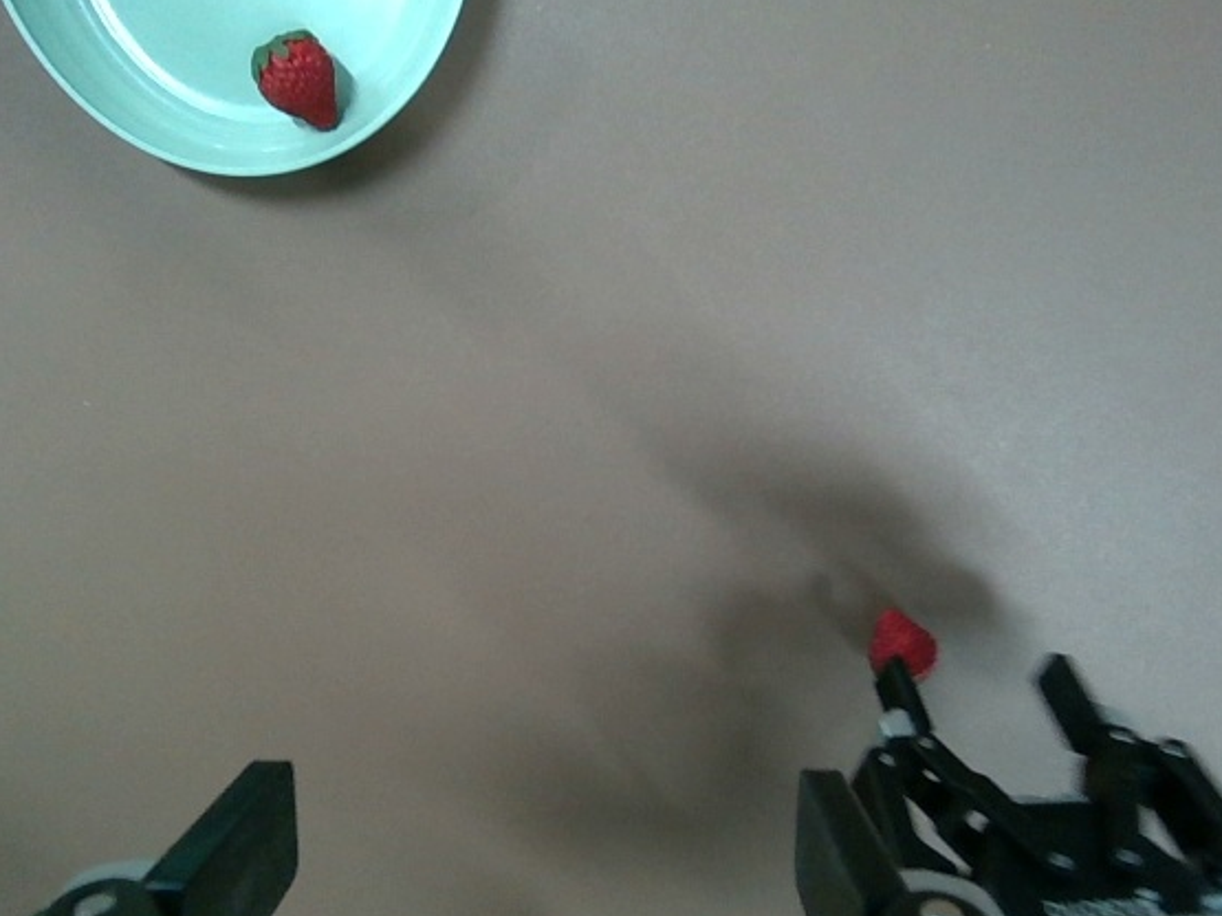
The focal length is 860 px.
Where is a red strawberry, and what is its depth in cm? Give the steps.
Pixel: (293, 71)
Edges: (259, 83), (336, 78)
Size in the image = sqrt((336 - 259)^2 + (83 - 78)^2) = 77 px
Real size ≈ 2.9 cm
Depth = focal length * real size / size in the image = 860 * 2.9 / 77 = 32.4 cm
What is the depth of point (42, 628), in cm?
45.6
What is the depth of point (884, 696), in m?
0.349
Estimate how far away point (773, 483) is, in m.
0.400
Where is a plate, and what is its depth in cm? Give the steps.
Pixel: (146, 38)
Edges: (45, 66), (432, 66)
Size in the image = 432 - 45 = 387 px
Real size ≈ 16.1 cm
Depth = focal length * real size / size in the image = 860 * 16.1 / 387 = 35.8 cm
